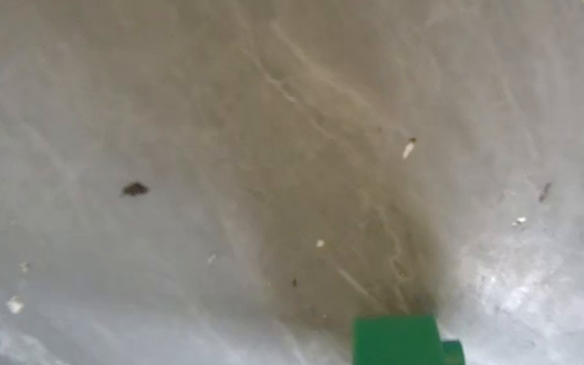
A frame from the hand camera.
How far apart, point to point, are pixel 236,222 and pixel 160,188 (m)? 0.018 m
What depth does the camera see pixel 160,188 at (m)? Estimated at 0.109 m.
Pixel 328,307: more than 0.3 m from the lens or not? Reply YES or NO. NO
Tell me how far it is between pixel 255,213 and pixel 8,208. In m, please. I'd say 0.053 m.
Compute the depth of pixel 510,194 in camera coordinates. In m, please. Roughly 0.094 m.
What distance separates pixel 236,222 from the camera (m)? Somewhere near 0.109 m.
